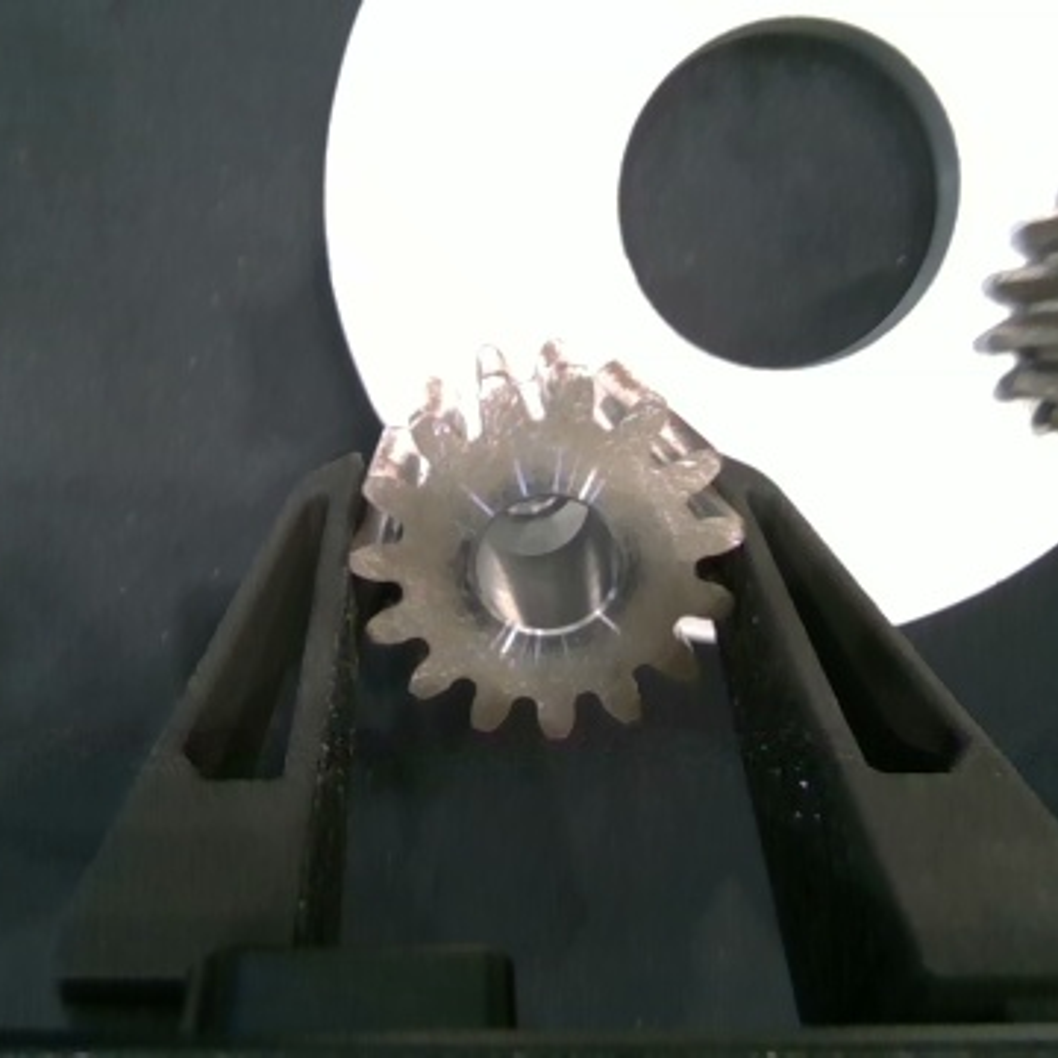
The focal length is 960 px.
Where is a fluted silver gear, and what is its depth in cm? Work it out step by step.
Location: (527, 612)
Edges: (517, 699), (581, 370)
Apparent size = sqrt((581 - 517)^2 + (699 - 370)^2) = 335 px
Actual size: about 3.6 cm
Distance from the camera = focal length * actual size / apparent size = 960 * 3.6 / 335 = 10.3 cm
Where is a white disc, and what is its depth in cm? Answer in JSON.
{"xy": [495, 89], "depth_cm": 13.8}
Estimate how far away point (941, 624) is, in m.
0.156
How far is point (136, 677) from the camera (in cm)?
16.6
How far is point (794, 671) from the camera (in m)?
0.086
